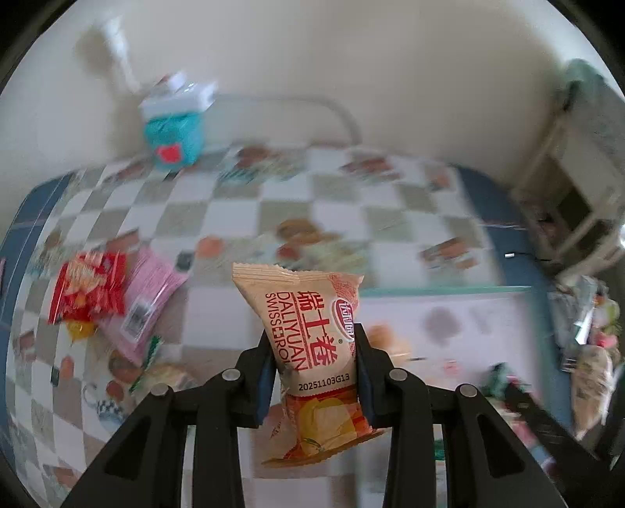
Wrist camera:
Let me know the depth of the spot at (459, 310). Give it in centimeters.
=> It's about 24.5 cm away.
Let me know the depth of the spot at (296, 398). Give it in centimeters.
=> It's about 8.6 cm away.
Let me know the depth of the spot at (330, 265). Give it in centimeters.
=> It's about 25.8 cm away.
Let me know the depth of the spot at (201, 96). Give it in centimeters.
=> It's about 23.2 cm away.
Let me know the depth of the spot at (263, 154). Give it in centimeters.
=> It's about 34.7 cm away.
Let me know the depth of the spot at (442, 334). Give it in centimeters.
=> It's about 22.8 cm away.
